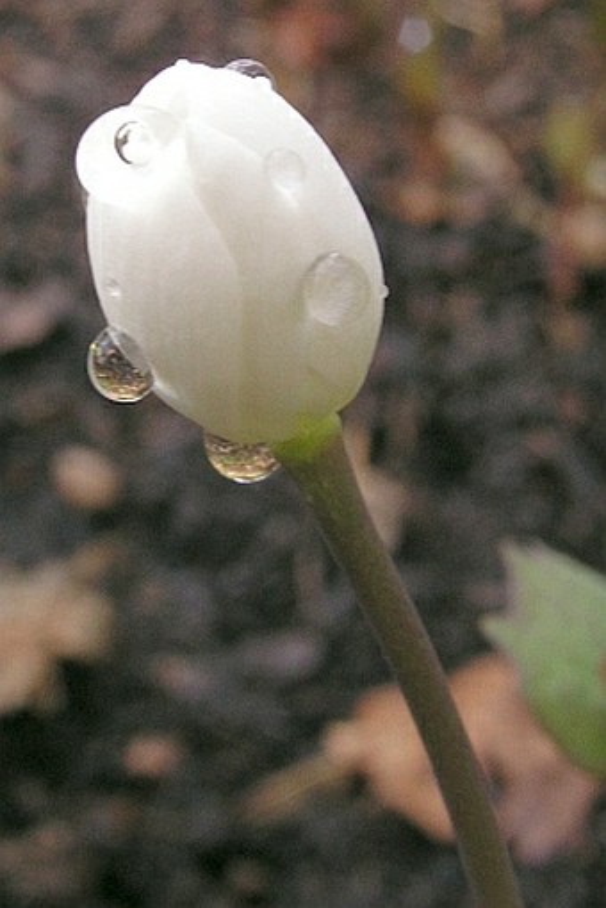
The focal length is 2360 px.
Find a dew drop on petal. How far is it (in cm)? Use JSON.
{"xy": [118, 366], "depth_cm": 12.5}
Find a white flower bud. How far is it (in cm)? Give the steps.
Pixel: (230, 254)
Opposite edges: (155, 79), (305, 418)
Size in pixels = sqrt((305 - 155)^2 + (418 - 79)^2) = 371 px
True size: about 1.8 cm
Distance from the camera = focal length * true size / size in pixels = 2360 * 1.8 / 371 = 11.5 cm
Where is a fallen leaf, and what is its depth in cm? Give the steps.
Pixel: (499, 748)
Opposite edges: (339, 723), (592, 801)
Size in pixels = sqrt((592 - 339)^2 + (801 - 723)^2) = 265 px
True size: about 2.6 cm
Distance from the camera = focal length * true size / size in pixels = 2360 * 2.6 / 265 = 23.2 cm
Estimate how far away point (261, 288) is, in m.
0.114
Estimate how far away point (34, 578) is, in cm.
26.0
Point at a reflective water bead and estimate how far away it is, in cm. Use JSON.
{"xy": [335, 289], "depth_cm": 11.6}
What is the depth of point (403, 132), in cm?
32.8
